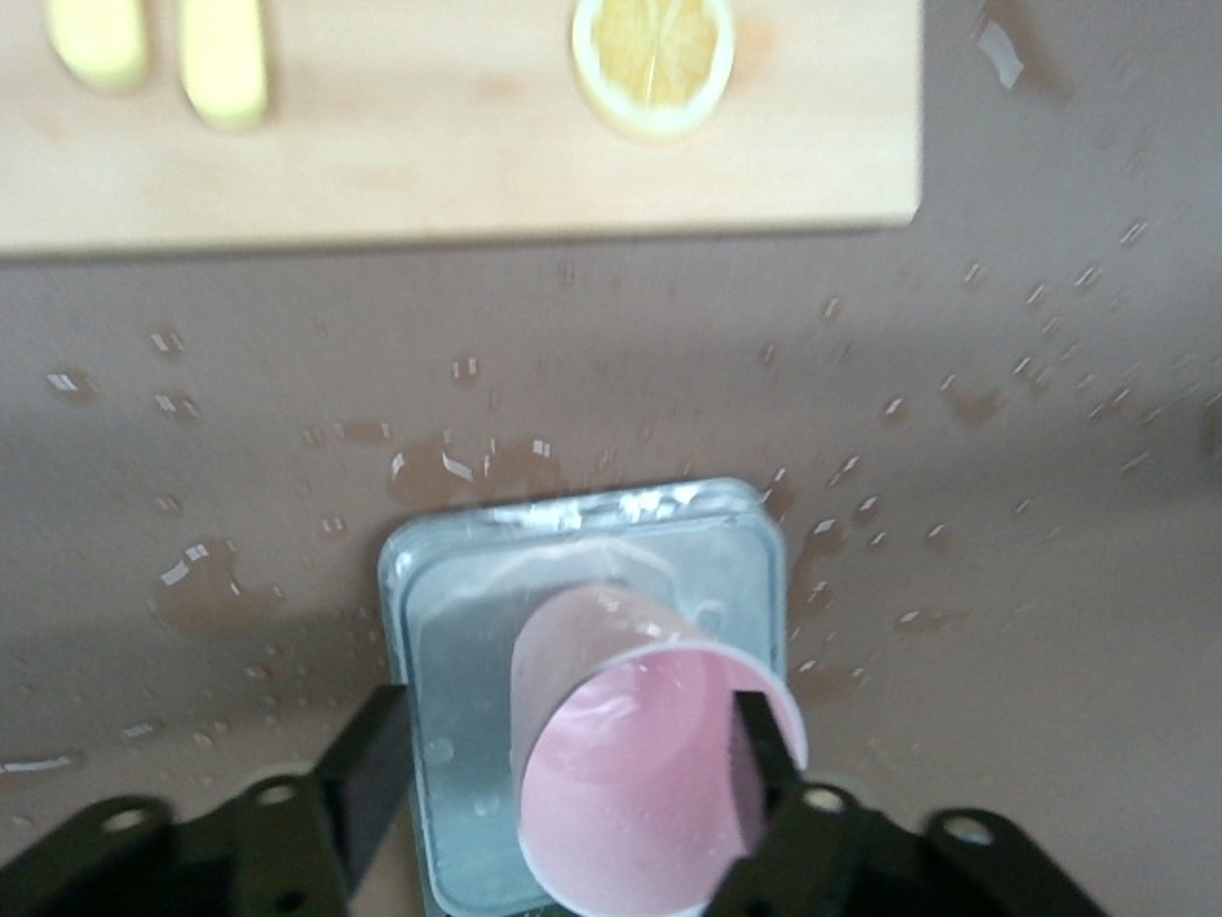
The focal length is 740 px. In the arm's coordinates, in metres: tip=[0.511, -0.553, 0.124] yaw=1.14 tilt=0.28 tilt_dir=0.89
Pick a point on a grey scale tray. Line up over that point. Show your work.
Grey scale tray: pixel (573, 574)
Where the gripper would land: (548, 693)
Gap right in the image ~ 0.021 m
Gap up in the image ~ 0.011 m
Image right, in the arm's axes = (cos(yaw), sin(yaw)) = (cos(1.14), sin(1.14)) = (0.418, 0.909)
Image up, in the arm's axes = (-sin(yaw), cos(yaw)) = (-0.909, 0.418)
Move = gap right * image right + gap up * image up = 0.021 * (0.418, 0.909) + 0.011 * (-0.909, 0.418) = (-0.001, 0.024) m
Target = tip + move = (0.511, -0.553) + (-0.001, 0.024) = (0.510, -0.529) m
Distance to move = sqrt((-0.001)**2 + 0.024**2) = 0.024 m
Lined up already (within 0.02 m)? 0.024 >= 0.02, so no
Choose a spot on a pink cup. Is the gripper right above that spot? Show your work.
Pink cup: pixel (638, 767)
Where the gripper would land: (548, 693)
Gap right in the image ~ 0.036 m
Gap up in the image ~ -0.049 m
Image right, in the arm's axes = (cos(yaw), sin(yaw)) = (cos(1.14), sin(1.14)) = (0.418, 0.909)
Image up, in the arm's axes = (-sin(yaw), cos(yaw)) = (-0.909, 0.418)
Move = gap right * image right + gap up * image up = 0.036 * (0.418, 0.909) + (-0.049) * (-0.909, 0.418) = (0.060, 0.012) m
Target = tip + move = (0.511, -0.553) + (0.060, 0.012) = (0.571, -0.541) m
Distance to move = sqrt(0.060**2 + 0.012**2) = 0.061 m
Lined up (within 0.02 m)? 0.061 >= 0.02, so no
